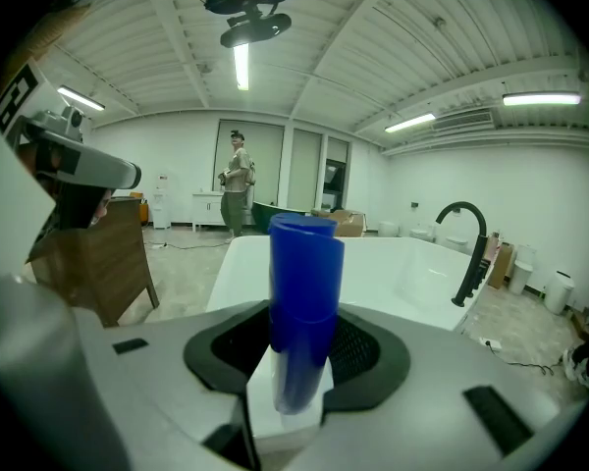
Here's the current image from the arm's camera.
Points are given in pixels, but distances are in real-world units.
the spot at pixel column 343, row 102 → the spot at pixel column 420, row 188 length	9.0 feet
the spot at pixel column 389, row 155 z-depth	12.2 feet
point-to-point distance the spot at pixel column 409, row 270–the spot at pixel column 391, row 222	10.5 feet
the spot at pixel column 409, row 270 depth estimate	3.4 feet
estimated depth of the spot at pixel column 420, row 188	9.6 feet
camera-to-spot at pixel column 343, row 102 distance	7.4 feet
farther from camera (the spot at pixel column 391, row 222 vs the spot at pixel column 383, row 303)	The spot at pixel column 391, row 222
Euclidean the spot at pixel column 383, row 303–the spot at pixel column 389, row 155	15.3 feet
